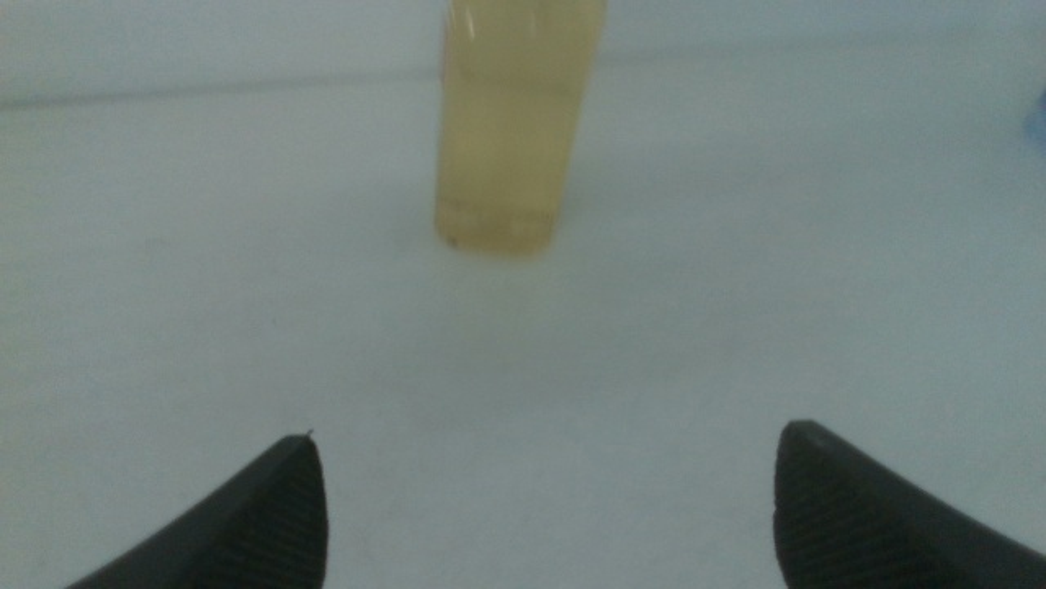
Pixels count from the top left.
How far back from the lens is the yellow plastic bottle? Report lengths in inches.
~11.4 inches
